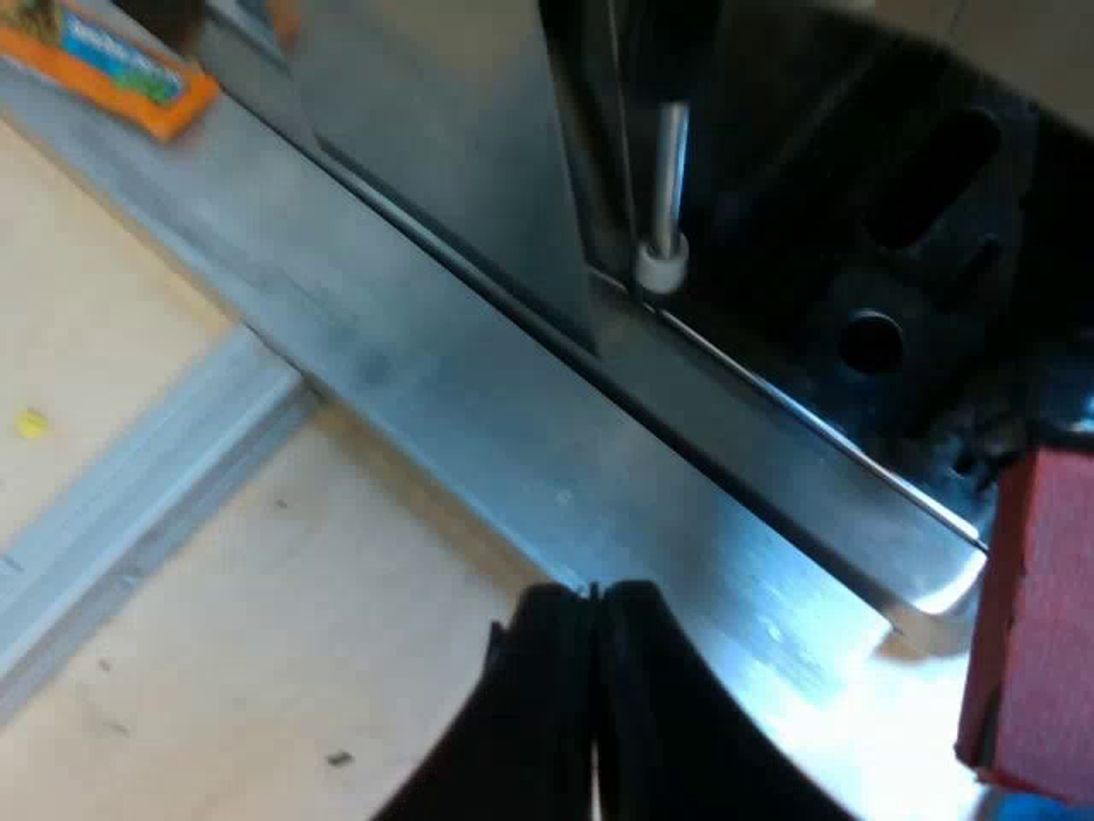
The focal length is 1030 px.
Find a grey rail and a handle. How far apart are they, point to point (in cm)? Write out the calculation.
Grey rail: pixel (135, 495), depth ≈ 32.3 cm
Handle: pixel (1033, 633), depth ≈ 15.5 cm
Offset in the image plane ≈ 20.2 cm
Depth offset = 32.3 − 15.5 = 16.8 cm
Straight-line distance = √(offset in the image plane² + depth offset²) = √(20.2² + 16.8²) = 26.3 cm
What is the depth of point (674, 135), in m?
0.211
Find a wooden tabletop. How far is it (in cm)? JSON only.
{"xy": [255, 685], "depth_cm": 33.1}
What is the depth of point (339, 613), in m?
0.337
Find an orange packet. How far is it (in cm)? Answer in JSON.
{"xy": [129, 79], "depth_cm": 33.0}
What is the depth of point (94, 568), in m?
0.317
